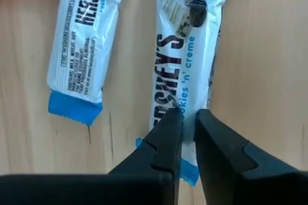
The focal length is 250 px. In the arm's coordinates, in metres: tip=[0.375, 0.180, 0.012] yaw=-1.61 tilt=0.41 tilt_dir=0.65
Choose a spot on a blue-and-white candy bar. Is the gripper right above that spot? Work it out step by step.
Blue-and-white candy bar: at (185, 58)
Spot straight below the gripper: (197, 118)
Gap right in the image ≈ -0.002 m
Gap up in the image ≈ 0.028 m
Image right, in the arm's axes = (cos(yaw), sin(yaw)) = (cos(-1.61), sin(-1.61)) = (-0.039, -0.999)
Image up, in the arm's axes = (-sin(yaw), cos(yaw)) = (0.999, -0.039)
Move = gap right × image right + gap up × image up = -0.002 × (-0.039, -0.999) + 0.028 × (0.999, -0.039) = (0.028, 0.001) m
Goal = tip + move = (0.375, 0.180) + (0.028, 0.001) = (0.403, 0.181) m
Length of the move = √(0.028² + 0.001²) = 0.028 m
Lined up (within 0.02 m)? 0.028 ≥ 0.02, so no
